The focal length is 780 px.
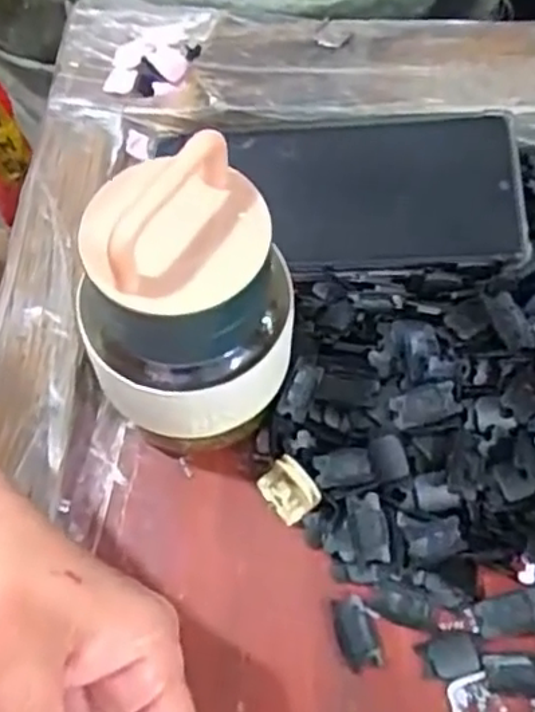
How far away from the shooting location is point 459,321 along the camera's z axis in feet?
1.00

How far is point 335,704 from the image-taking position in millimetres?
283

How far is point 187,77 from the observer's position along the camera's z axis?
14.87 inches

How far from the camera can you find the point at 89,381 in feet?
1.06

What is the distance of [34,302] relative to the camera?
1.081 ft

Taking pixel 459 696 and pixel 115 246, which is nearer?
pixel 115 246

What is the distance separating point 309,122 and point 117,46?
4.79 inches

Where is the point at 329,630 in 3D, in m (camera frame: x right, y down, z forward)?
(0.021, 0.098, 0.293)

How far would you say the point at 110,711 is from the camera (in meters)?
0.22

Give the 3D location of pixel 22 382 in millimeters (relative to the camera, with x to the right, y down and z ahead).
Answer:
(-103, 11, 318)

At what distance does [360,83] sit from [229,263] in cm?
17.7

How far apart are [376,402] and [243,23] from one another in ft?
0.74

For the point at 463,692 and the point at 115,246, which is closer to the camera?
the point at 115,246

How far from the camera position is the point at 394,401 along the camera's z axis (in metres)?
0.30

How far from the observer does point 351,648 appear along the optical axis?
0.948 ft

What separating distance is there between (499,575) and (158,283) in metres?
0.17

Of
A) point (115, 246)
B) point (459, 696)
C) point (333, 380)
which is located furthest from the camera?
point (333, 380)

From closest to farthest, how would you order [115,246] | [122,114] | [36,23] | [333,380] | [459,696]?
[115,246] → [459,696] → [333,380] → [122,114] → [36,23]

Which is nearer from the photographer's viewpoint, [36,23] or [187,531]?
[187,531]

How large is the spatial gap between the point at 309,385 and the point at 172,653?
123 millimetres

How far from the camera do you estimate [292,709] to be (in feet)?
0.93

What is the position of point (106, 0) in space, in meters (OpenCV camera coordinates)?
(-0.092, -0.205, 0.424)

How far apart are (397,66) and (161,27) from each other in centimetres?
12.9
